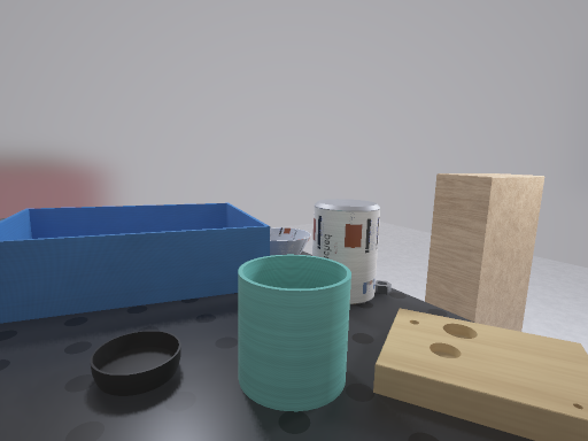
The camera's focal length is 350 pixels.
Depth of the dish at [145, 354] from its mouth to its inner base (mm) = 13
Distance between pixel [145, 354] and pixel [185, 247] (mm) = 131
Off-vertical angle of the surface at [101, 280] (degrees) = 0
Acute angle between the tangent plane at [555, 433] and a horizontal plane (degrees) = 90
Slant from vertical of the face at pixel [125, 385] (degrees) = 8
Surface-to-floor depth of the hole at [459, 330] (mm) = 9
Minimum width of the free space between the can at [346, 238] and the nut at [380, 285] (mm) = 5
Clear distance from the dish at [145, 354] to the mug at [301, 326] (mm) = 44
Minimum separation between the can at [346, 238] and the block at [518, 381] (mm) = 56
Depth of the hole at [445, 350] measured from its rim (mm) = 7
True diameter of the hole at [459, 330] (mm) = 26
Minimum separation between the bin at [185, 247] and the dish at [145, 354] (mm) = 96
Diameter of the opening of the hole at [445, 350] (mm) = 21
